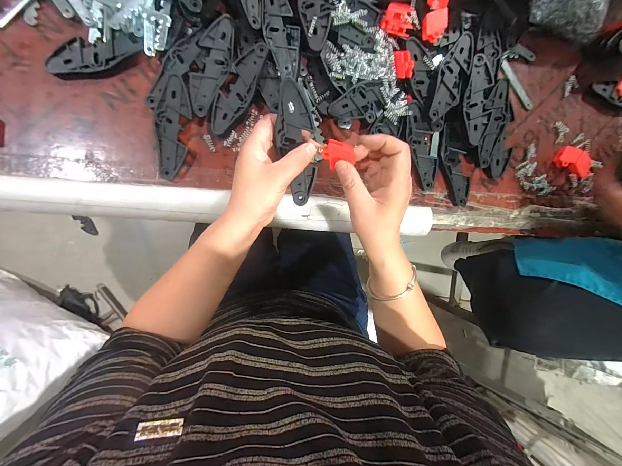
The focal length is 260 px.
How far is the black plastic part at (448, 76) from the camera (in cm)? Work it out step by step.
Opposite edges: (465, 31), (437, 120)
Physical size ≈ 13.1 cm
Size in pixels = √((465 − 437)² + (120 − 31)²) = 93 px
Distance = focal length × physical size ÷ size in pixels = 260 × 13.1 ÷ 93 = 36.6 cm
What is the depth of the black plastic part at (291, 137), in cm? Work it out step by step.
Opposite edges: (295, 79), (295, 204)
Physical size ≈ 13.4 cm
Size in pixels = 204 − 79 = 125 px
Distance = focal length × physical size ÷ size in pixels = 260 × 13.4 ÷ 125 = 27.9 cm
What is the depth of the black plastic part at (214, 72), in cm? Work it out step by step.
Opposite edges: (228, 14), (197, 116)
Physical size ≈ 13.5 cm
Size in pixels = √((228 − 197)² + (116 − 14)²) = 107 px
Distance = focal length × physical size ÷ size in pixels = 260 × 13.5 ÷ 107 = 32.8 cm
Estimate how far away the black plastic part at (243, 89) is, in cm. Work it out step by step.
Opposite edges: (265, 43), (213, 135)
Physical size ≈ 13.5 cm
Size in pixels = √((265 − 213)² + (135 − 43)²) = 106 px
Distance = focal length × physical size ÷ size in pixels = 260 × 13.5 ÷ 106 = 33.1 cm
